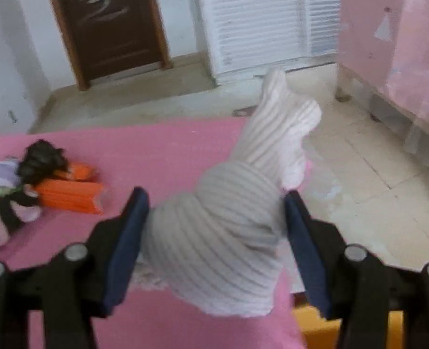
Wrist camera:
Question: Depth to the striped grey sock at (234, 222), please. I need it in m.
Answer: Estimated at 0.101m.

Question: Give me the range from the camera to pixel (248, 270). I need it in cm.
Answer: 9.6cm from the camera.

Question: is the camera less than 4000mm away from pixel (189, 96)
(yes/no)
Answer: yes

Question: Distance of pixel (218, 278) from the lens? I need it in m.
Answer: It's roughly 0.095m from the lens.

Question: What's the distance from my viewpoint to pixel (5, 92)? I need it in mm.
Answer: 1568mm, roughly.

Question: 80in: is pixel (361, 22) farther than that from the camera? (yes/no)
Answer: no

